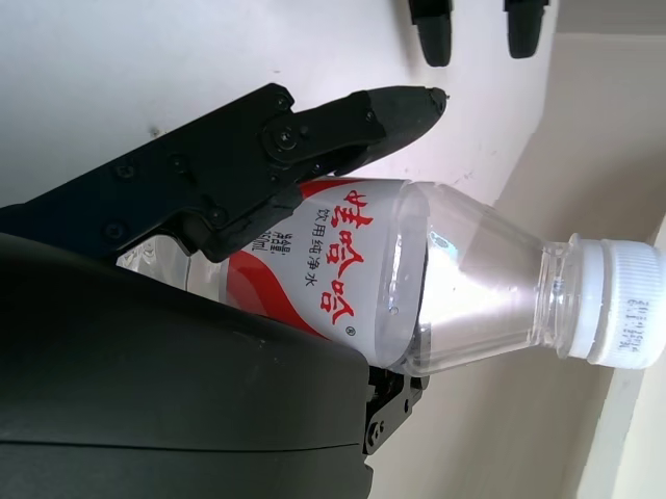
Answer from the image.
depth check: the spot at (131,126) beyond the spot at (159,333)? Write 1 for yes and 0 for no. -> 1
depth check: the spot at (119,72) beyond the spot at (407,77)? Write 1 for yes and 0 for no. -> 0
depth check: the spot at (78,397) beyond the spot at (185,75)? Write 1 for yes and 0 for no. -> 0
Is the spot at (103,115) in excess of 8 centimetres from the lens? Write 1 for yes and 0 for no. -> 1
